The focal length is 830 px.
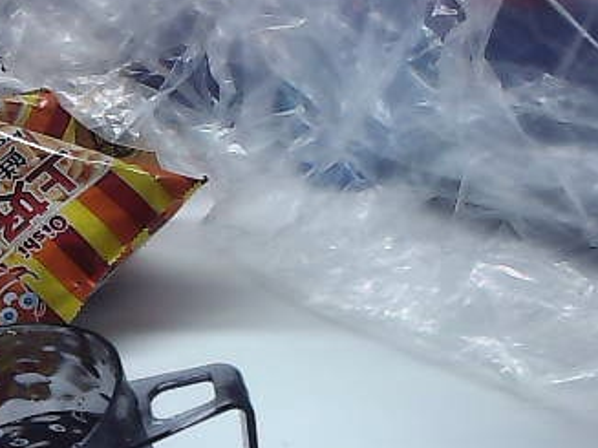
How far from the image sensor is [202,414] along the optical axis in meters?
0.208

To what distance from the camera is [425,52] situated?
1.155ft

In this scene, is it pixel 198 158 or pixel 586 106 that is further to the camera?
pixel 198 158

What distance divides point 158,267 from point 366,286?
0.402 ft

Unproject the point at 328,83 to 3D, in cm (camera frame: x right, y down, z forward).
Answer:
(1.3, -6.1, 36.8)

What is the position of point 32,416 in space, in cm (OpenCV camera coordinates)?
(-7.9, 5.7, 24.7)

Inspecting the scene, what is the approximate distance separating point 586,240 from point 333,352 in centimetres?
11.8

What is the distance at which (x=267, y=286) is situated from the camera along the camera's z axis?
0.410 m

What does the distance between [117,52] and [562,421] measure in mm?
272

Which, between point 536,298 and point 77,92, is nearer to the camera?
point 536,298

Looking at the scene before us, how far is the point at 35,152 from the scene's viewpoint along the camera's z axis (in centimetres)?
41.9

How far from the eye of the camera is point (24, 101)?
0.481 metres

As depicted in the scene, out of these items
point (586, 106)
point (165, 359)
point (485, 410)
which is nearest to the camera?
point (485, 410)

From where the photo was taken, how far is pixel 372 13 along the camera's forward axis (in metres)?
0.351

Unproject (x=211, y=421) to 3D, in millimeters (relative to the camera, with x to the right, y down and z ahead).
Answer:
(-35, 79, 329)

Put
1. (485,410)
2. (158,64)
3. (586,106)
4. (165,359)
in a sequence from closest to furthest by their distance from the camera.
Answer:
(485,410) → (586,106) → (165,359) → (158,64)

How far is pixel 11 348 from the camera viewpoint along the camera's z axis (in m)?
0.235

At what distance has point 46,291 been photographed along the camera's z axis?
38.4 cm

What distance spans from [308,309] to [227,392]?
0.172 metres

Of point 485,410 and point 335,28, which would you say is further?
point 335,28

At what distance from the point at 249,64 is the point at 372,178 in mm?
109

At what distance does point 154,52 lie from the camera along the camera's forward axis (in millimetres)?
412

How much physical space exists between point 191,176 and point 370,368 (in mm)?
136
